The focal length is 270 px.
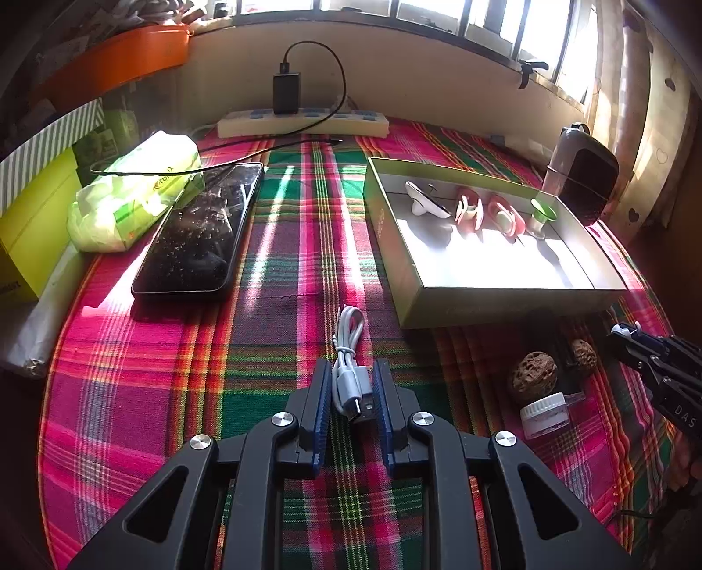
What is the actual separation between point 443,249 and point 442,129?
41.2 centimetres

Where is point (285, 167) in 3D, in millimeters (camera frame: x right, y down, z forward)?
(-69, -139, 258)

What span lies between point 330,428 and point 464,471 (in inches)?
2.87

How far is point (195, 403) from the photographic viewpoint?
0.11 m

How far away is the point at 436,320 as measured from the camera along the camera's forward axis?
14.3cm

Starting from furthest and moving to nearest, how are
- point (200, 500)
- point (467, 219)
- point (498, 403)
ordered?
1. point (467, 219)
2. point (498, 403)
3. point (200, 500)

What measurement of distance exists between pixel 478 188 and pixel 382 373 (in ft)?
0.73

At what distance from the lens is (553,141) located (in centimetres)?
46.1

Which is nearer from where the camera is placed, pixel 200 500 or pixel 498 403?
pixel 200 500

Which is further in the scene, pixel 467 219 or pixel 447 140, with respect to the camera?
pixel 447 140

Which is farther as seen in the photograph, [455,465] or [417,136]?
[417,136]

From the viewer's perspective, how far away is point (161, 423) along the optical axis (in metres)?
0.10

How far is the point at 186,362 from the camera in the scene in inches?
4.84

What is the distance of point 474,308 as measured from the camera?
0.449 ft

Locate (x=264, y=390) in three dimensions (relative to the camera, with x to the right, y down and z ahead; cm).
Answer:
(-4.2, 4.5, 12.1)

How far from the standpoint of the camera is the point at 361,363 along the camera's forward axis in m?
0.14

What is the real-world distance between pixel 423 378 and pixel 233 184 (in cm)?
21.3

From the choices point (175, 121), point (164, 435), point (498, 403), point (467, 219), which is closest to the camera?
point (164, 435)

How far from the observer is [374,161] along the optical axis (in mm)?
209

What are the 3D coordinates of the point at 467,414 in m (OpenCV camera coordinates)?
(0.061, 0.061, 0.123)

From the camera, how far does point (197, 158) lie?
214mm

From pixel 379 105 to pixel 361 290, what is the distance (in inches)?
17.88

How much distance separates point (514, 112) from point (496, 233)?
0.47 m
